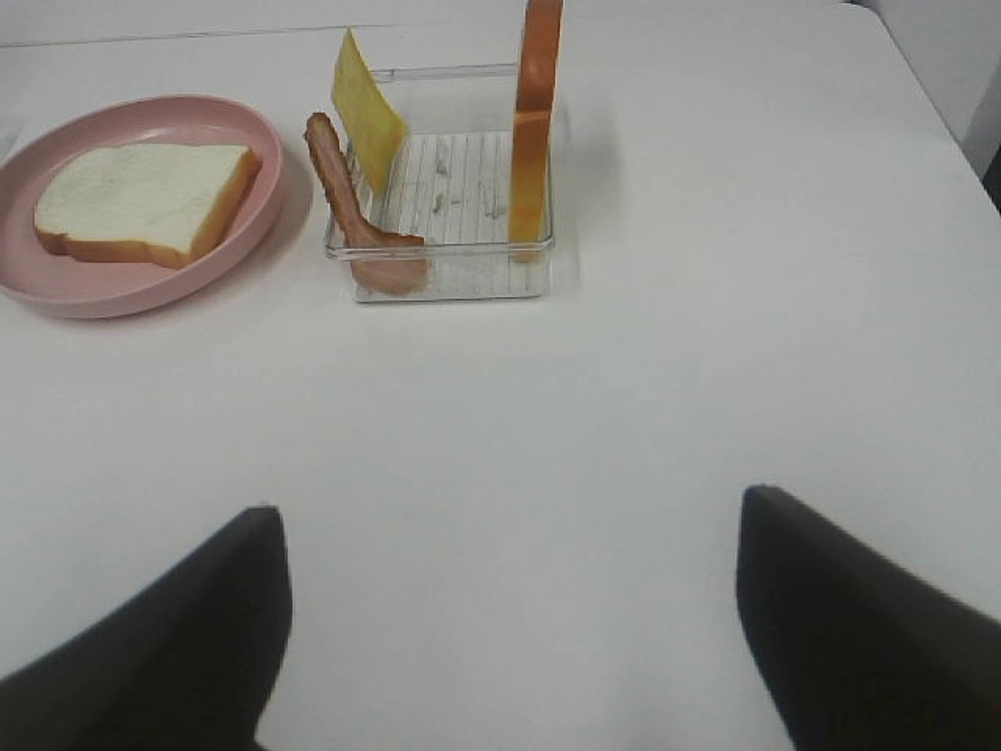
If one sentence says the bread slice at (158, 204) is not left of centre and another says the bread slice at (158, 204) is not right of centre, which sentence is wrong, the first or the second?
Answer:
the first
If I'm facing the camera, should I look to my left or right of the bacon strip at (394, 277) to find the bread slice at (158, 204)?
Answer:
right
